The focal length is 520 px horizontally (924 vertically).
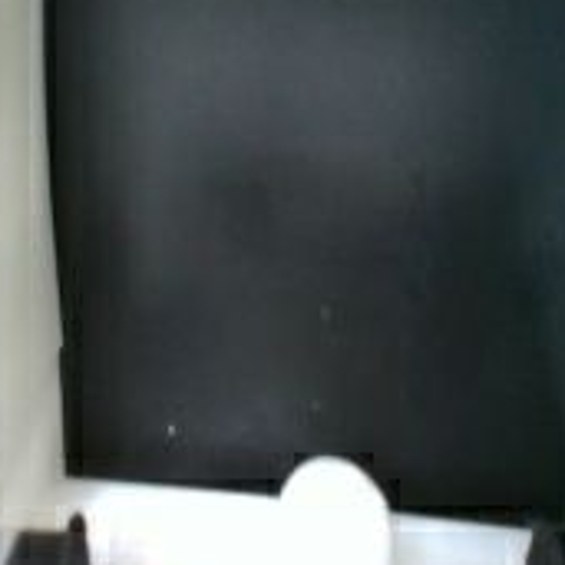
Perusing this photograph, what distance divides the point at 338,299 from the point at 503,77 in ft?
0.122

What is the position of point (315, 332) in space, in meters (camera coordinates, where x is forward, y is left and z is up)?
(0.106, -0.007, -0.006)

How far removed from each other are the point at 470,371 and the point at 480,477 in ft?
0.050

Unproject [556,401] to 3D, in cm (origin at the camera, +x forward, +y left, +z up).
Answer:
(10.8, -5.6, -1.4)

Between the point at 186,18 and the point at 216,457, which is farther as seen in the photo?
the point at 216,457

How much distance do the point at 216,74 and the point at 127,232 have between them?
25mm

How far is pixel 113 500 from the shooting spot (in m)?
0.105

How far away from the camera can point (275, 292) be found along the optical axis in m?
0.104

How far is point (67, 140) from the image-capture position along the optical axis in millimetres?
97

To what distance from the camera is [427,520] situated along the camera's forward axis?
11.3 centimetres

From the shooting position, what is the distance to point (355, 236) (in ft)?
0.330

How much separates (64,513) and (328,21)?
0.071m

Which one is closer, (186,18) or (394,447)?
(186,18)

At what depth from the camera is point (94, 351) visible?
0.108 m

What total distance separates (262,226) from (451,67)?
1.48 inches

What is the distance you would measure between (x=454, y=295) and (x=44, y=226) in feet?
0.262

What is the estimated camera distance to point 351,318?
0.105 metres

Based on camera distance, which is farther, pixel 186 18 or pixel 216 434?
pixel 216 434

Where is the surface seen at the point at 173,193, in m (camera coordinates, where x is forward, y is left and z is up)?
(0.099, 0.021, 0.010)

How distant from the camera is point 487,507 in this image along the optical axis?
11.5 cm

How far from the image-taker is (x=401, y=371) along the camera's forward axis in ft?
0.353
